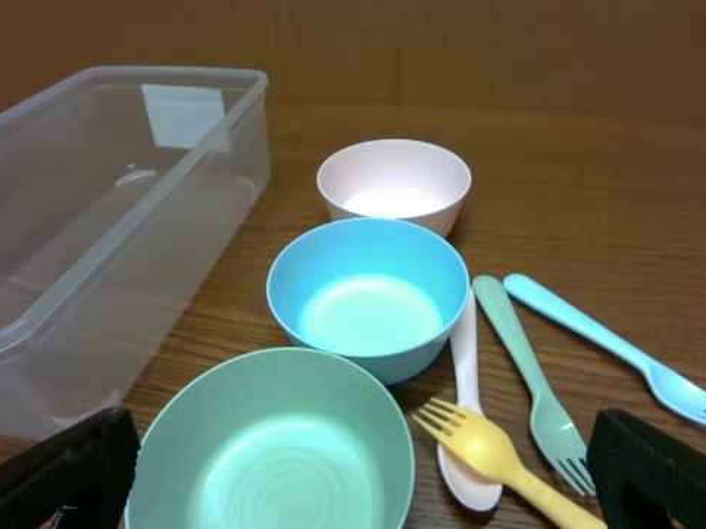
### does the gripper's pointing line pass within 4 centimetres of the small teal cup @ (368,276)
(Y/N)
N

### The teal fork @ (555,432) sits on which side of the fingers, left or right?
right

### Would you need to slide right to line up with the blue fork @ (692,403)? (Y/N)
Y

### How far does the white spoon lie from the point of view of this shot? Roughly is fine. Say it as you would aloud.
twenty-two centimetres

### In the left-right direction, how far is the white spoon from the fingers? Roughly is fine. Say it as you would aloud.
right by five centimetres

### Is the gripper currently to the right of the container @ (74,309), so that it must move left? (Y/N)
Y

